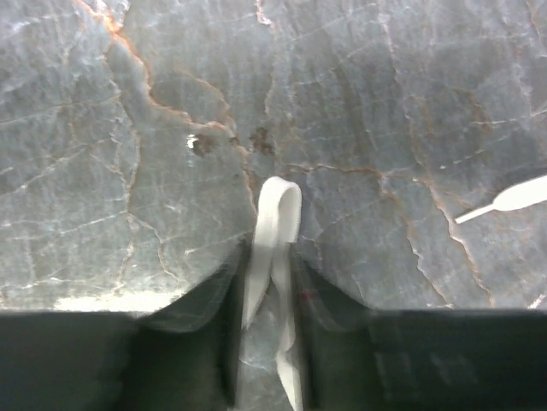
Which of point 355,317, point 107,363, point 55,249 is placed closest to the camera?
point 107,363

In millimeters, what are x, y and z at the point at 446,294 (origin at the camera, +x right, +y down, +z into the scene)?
(85, 43, 161)

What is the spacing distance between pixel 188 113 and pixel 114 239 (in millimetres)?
66

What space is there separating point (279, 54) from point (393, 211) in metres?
0.089

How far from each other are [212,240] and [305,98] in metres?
0.077

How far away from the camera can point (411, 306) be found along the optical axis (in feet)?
0.526

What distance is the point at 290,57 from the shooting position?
0.495 feet

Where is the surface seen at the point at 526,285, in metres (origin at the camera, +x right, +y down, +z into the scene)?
(0.126, 0.039, 0.164)

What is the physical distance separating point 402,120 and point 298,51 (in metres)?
0.058

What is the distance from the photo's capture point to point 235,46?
149 mm

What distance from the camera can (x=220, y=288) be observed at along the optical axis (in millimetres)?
94

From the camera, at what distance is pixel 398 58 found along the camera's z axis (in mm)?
154

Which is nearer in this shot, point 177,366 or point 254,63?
point 177,366

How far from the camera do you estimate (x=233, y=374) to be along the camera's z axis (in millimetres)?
78

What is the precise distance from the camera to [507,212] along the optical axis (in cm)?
16.1

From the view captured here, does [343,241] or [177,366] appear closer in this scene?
[177,366]

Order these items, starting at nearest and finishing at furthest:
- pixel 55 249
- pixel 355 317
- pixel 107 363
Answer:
pixel 107 363 → pixel 355 317 → pixel 55 249

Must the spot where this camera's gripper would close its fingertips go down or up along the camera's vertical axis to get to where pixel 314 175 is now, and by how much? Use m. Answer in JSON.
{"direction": "up", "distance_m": 0.035}

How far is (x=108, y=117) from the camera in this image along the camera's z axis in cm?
14.7

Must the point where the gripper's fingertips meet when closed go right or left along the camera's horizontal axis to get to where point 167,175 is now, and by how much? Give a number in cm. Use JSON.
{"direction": "left", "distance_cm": 4.5}

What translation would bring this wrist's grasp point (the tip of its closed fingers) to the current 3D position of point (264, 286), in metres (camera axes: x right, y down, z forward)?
(-0.002, 0.016, 0.005)

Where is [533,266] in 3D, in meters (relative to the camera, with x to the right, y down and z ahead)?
(0.129, 0.030, 0.163)

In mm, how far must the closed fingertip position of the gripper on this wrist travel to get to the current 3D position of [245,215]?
20

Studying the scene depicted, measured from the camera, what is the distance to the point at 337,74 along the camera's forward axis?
153 mm

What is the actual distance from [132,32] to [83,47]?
2.3 cm

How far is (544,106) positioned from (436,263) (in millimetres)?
92
